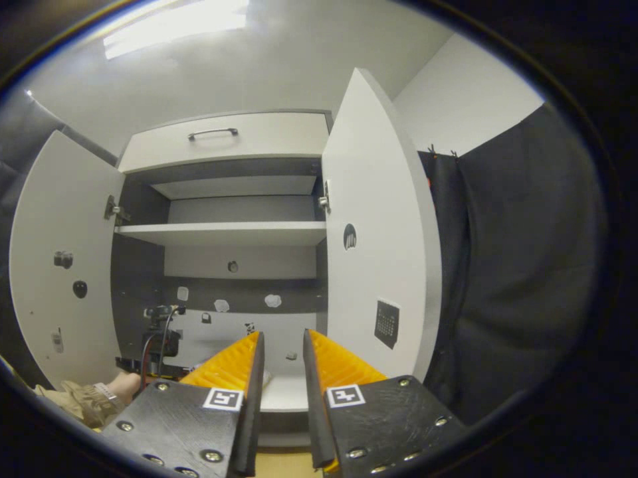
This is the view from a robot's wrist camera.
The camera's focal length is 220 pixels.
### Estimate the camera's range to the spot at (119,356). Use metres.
Approximately 0.252 m.

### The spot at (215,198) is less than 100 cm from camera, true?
Yes.

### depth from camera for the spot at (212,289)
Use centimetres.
Approximately 57.8 cm.

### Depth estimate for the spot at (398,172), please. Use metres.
Approximately 0.148 m.

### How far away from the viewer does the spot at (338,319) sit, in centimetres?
Approximately 29.4 cm.

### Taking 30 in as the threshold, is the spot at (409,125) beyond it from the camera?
Yes.

